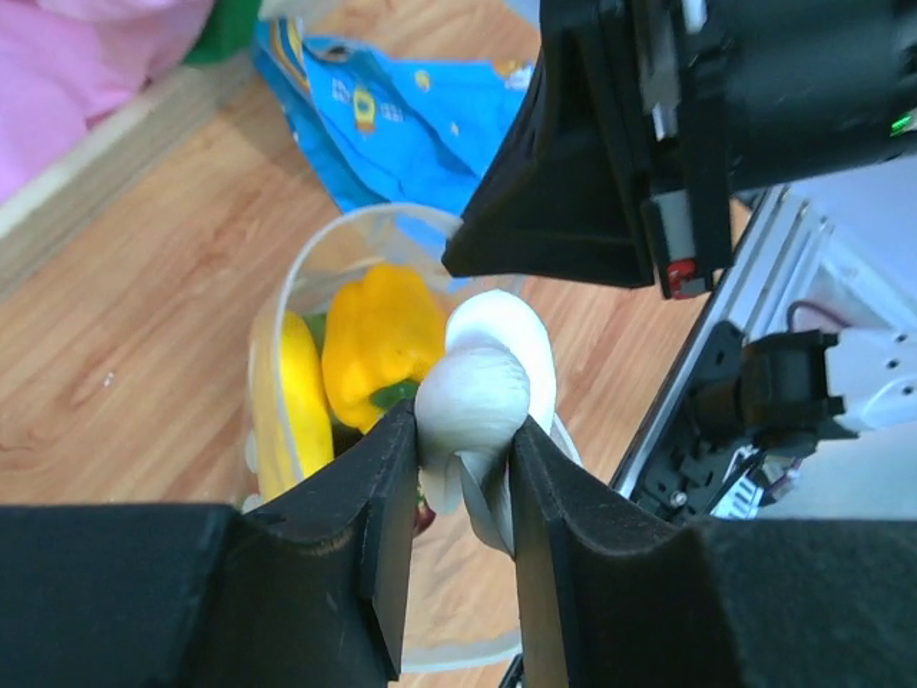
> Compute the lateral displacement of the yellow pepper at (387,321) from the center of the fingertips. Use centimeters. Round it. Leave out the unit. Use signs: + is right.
-4
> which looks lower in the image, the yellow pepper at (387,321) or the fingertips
The fingertips.
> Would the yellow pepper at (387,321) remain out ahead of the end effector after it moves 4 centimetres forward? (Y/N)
Y.
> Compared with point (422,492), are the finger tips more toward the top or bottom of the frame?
Top.
